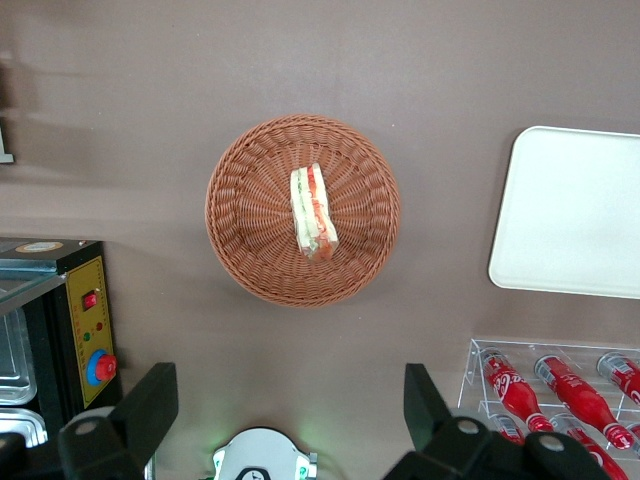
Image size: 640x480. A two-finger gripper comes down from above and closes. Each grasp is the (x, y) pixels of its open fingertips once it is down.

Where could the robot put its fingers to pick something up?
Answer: [[288, 231], [338, 215]]

